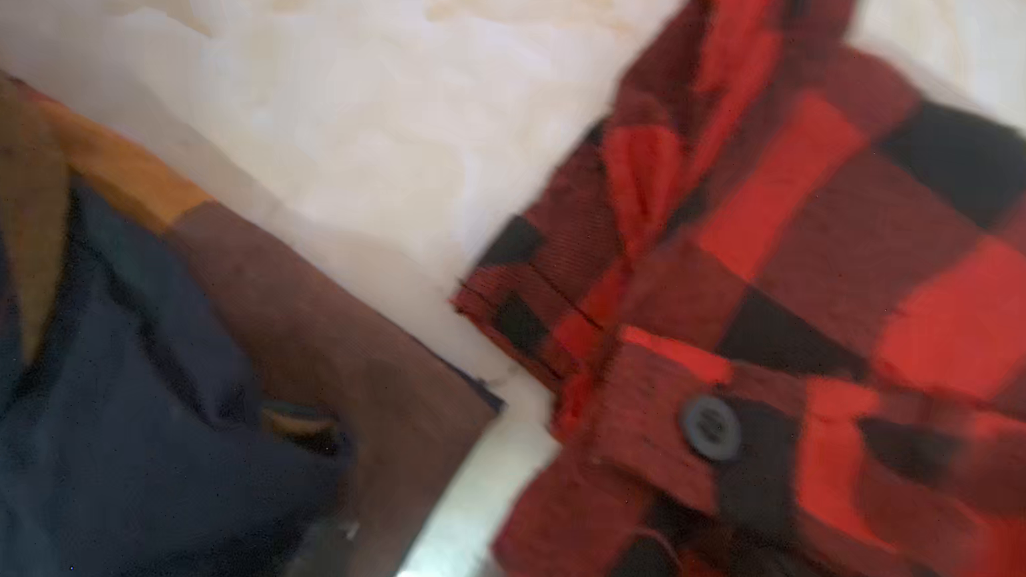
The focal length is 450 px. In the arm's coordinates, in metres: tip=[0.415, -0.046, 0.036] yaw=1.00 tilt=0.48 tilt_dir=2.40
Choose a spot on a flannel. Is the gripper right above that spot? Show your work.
Flannel: at (800, 245)
Going straight down, the gripper lands at: (520, 494)
Gap right in the picture ≈ 0.055 m
Gap up in the picture ≈ 0.059 m
Picture right, in the arm's axes = (cos(yaw), sin(yaw)) = (cos(1.00), sin(1.00)) = (0.540, 0.841)
Picture up, in the arm's axes = (-sin(yaw), cos(yaw)) = (-0.841, 0.540)
Move = gap right * picture right + gap up * picture up = 0.055 * (0.540, 0.841) + 0.059 * (-0.841, 0.540) = (-0.020, 0.078) m
Target = tip + move = (0.415, -0.046) + (-0.020, 0.078) = (0.395, 0.032) m
Distance to move = sqrt((-0.020)^2 + 0.078^2) = 0.081 m
Lined up (within 0.02 m)? 0.081 >= 0.02, so no
